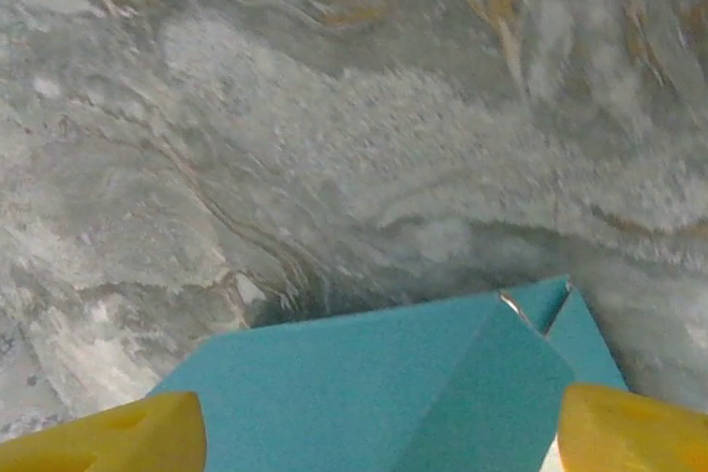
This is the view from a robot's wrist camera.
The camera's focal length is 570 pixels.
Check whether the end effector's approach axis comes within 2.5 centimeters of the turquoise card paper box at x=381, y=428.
no

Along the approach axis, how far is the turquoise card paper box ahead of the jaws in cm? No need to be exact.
3

